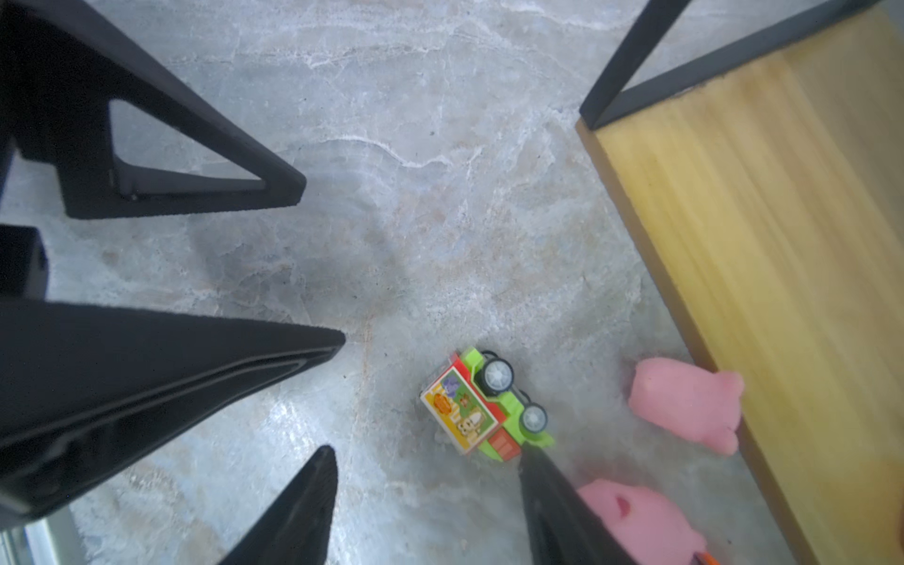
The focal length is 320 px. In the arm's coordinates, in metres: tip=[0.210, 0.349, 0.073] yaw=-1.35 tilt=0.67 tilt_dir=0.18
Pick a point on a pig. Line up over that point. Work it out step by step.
Pig: at (641, 523)
Going straight down, the gripper lands at: (419, 419)
Gap right in the image ≈ 0.089 m
Gap up in the image ≈ -0.033 m
Image right, in the arm's axes = (cos(yaw), sin(yaw)) = (cos(-1.35), sin(-1.35)) = (0.219, -0.976)
Image up, in the arm's axes = (-sin(yaw), cos(yaw)) = (0.976, 0.219)
Move = gap right × image right + gap up × image up = 0.089 × (0.219, -0.976) + (-0.033) × (0.976, 0.219) = (-0.013, -0.094) m
New position = tip + move = (0.210, 0.349) + (-0.013, -0.094) = (0.197, 0.255) m
Length of the move = √((-0.013)² + (-0.094)²) = 0.095 m
Lined up before the move (within 0.02 m)? 0.095 ≥ 0.02, so no
